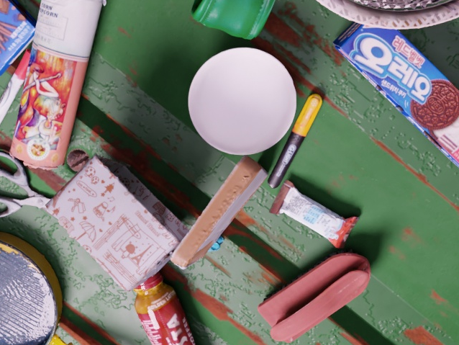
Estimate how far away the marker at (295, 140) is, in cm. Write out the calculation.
Opposite edges: (318, 93), (271, 187)
Actual size across the view ≈ 12.5 cm
Size in the image = √((318 − 271)² + (187 − 93)²) = 105 px
Focal length ≈ 660 px
Depth = focal length × actual size ÷ size in the image = 660 × 12.5 ÷ 105 = 78.6 cm
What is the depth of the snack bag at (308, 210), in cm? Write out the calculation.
Opposite edges: (277, 195), (349, 234)
Actual size across the view ≈ 9.9 cm
Size in the image = √((349 − 277)² + (234 − 195)²) = 82 px
Depth = focal length × actual size ÷ size in the image = 660 × 9.9 ÷ 82 = 79.7 cm
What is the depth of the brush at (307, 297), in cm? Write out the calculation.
Opposite edges: (270, 330), (369, 264)
Actual size across the view ≈ 14.6 cm
Size in the image = √((369 − 270)² + (330 − 264)²) = 119 px
Depth = focal length × actual size ÷ size in the image = 660 × 14.6 ÷ 119 = 81.0 cm
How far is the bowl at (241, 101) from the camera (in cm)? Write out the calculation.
Opposite edges: (187, 101), (296, 101)
Actual size across the view ≈ 12.4 cm
Size in the image = 296 − 187 = 109 px
Depth = focal length × actual size ÷ size in the image = 660 × 12.4 ÷ 109 = 75.1 cm
